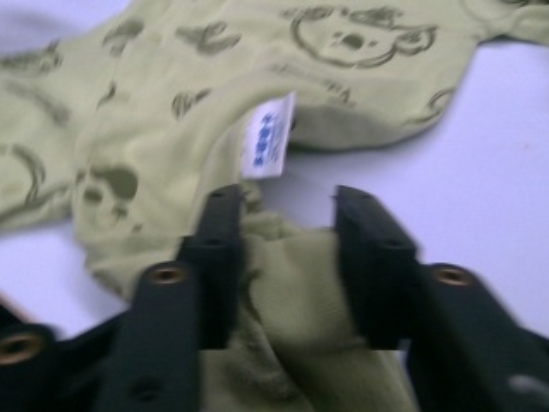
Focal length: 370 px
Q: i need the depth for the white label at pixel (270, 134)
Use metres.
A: 0.145
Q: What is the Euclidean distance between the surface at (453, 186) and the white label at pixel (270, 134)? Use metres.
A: 0.081
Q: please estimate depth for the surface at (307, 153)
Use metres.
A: 0.175
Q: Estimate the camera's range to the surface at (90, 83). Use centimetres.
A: 21.9
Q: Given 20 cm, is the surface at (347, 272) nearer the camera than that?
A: Yes.
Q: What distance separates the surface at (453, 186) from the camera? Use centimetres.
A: 16.0
